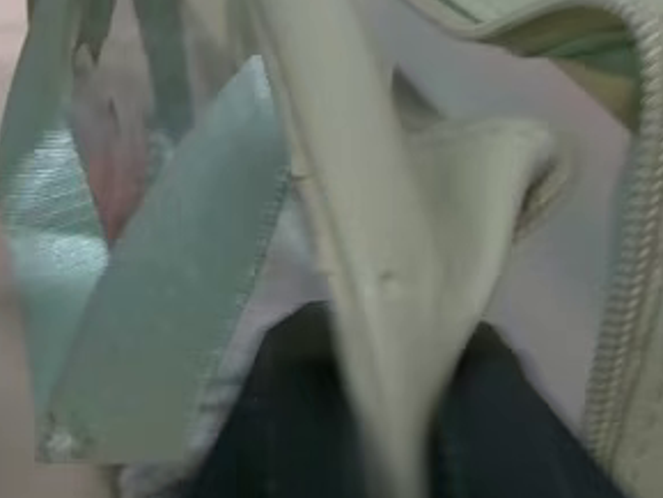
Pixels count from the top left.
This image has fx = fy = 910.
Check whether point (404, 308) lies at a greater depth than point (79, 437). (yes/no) no
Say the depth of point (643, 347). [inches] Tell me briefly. From the lens, point (643, 347) is about 3.5 inches away.
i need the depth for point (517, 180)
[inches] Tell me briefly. Point (517, 180) lies at roughly 3.3 inches from the camera.
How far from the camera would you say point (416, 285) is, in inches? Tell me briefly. From the viewpoint of this photo, point (416, 285) is 2.9 inches away.
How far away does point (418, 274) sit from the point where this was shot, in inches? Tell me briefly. The z-distance from the camera to point (418, 274) is 3.0 inches.
